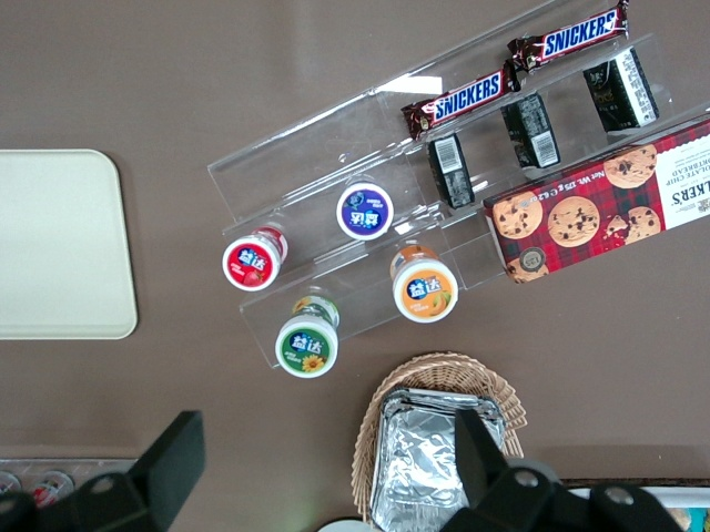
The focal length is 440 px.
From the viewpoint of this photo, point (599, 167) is 0.394 m away.
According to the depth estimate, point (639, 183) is 0.393 m from the camera.
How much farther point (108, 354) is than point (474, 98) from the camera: 0.166 m.
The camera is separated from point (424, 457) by 0.561 m.
